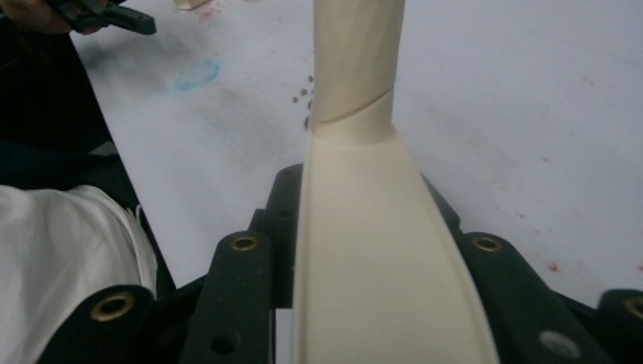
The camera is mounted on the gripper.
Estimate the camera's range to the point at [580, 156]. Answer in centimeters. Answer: Approximately 20.4 cm.
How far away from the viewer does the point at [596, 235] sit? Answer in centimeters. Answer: The depth is 17.7 cm.
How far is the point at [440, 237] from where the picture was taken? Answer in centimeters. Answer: Depth: 7.3 cm.
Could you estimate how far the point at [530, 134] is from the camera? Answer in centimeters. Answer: Around 22.1 cm.
